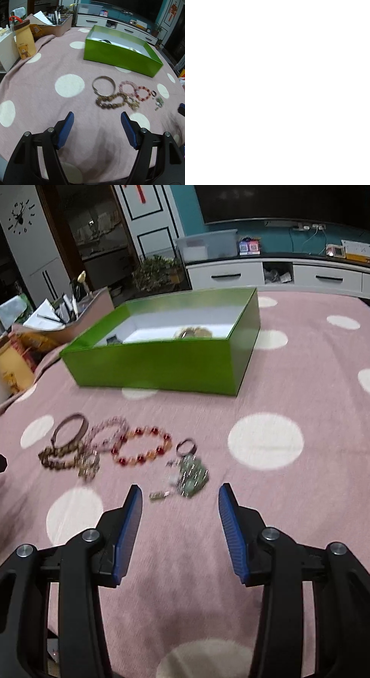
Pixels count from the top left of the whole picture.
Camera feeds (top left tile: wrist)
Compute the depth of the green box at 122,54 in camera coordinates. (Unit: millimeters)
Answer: I'd say 228 mm.
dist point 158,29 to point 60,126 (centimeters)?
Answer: It comes to 278.7 cm.
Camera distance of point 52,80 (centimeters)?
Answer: It's about 20.3 cm away.
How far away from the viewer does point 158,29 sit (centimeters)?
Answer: The depth is 135.4 cm.
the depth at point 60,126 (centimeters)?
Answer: Approximately 8.3 cm.
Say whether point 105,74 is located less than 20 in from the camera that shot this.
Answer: Yes.
